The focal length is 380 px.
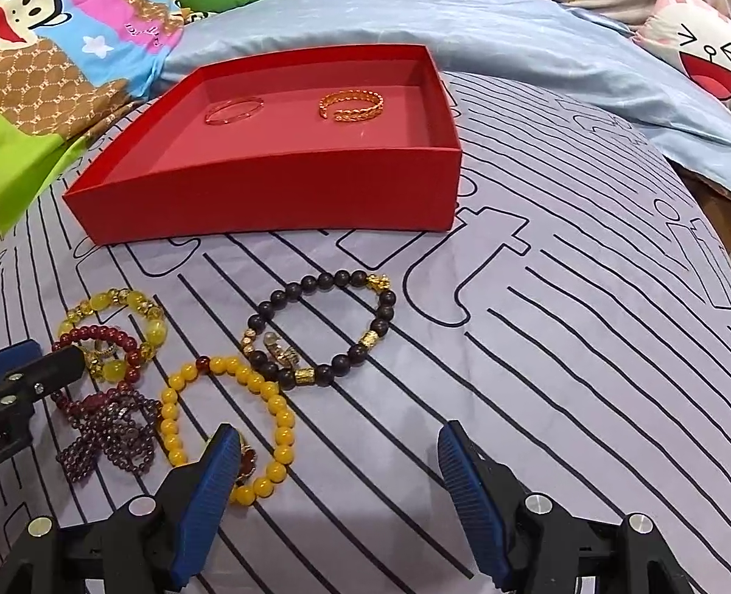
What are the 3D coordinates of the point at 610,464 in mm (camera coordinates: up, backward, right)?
(-64, -120, 102)

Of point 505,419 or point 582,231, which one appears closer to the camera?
point 505,419

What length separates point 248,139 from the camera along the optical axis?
11.34 inches

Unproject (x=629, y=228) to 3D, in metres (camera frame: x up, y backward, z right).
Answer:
(0.050, -0.204, 0.176)

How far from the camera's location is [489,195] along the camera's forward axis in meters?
0.22

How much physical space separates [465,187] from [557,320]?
107mm

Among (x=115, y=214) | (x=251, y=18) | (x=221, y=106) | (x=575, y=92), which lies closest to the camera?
(x=115, y=214)

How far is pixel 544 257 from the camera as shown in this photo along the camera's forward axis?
0.19m

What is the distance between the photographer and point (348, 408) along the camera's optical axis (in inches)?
5.69

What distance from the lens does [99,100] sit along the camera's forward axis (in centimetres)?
37.6

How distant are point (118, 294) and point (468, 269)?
0.634 ft

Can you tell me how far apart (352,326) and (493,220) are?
0.11 meters

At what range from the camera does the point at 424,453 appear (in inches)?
5.16

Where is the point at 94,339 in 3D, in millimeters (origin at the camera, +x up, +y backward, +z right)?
(-19, -165, -146)

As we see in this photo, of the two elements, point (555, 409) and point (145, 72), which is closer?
point (555, 409)

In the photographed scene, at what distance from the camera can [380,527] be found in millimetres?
115

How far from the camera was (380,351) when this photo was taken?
6.29 inches

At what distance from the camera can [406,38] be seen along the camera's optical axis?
1.399ft

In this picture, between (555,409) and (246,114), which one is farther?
(246,114)

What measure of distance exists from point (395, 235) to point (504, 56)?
0.41 meters

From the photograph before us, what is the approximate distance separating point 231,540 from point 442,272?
0.15 m

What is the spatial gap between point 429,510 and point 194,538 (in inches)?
3.31

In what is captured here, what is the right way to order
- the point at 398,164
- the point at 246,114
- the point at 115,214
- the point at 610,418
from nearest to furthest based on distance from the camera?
the point at 610,418 → the point at 398,164 → the point at 115,214 → the point at 246,114
